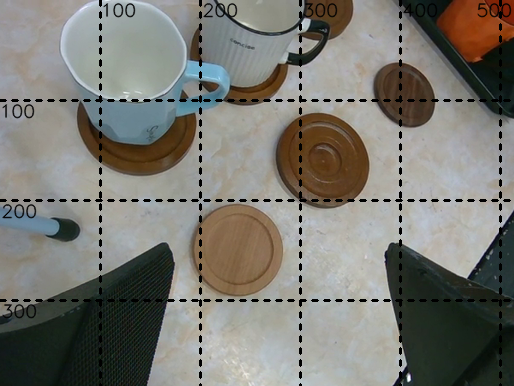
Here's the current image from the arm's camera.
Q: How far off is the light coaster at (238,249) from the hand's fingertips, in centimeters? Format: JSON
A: {"result_cm": 22.0}
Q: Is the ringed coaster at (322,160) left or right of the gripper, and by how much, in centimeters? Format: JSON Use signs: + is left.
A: {"left_cm": -4.9}
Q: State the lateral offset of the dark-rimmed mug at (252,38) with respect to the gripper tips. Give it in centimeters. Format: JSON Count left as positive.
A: {"left_cm": 2.3}
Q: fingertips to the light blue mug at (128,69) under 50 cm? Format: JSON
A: {"result": true}
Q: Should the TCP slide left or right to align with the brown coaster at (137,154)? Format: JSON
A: {"result": "left"}
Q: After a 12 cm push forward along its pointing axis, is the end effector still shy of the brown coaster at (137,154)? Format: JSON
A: {"result": true}
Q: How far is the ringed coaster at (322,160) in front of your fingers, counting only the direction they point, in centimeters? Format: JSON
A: {"result_cm": 22.5}
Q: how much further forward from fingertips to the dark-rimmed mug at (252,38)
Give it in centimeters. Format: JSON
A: {"result_cm": 23.2}
